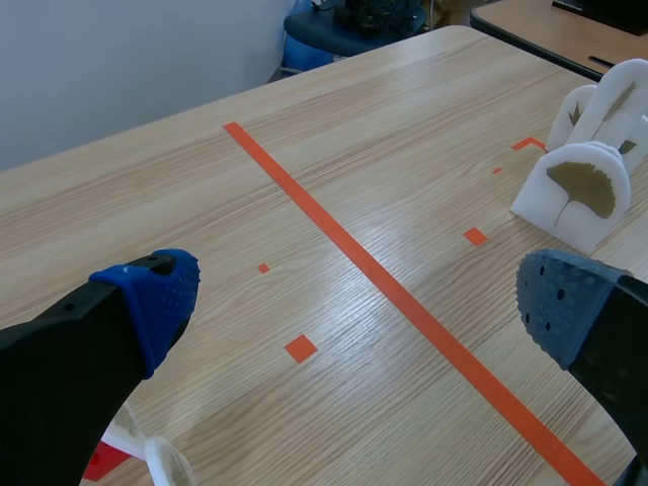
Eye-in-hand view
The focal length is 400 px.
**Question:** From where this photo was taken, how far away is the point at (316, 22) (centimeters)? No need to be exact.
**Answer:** Roughly 150 cm.

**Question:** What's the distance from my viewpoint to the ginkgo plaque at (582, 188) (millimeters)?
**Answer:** That's 370 mm.

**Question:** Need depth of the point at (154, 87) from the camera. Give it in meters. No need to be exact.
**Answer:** Depth: 1.30 m.

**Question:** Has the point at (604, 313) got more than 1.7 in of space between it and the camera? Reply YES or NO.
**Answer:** YES

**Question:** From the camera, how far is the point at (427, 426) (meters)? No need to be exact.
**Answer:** It's roughly 0.29 m from the lens.

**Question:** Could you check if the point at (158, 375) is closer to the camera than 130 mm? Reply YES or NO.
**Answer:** NO

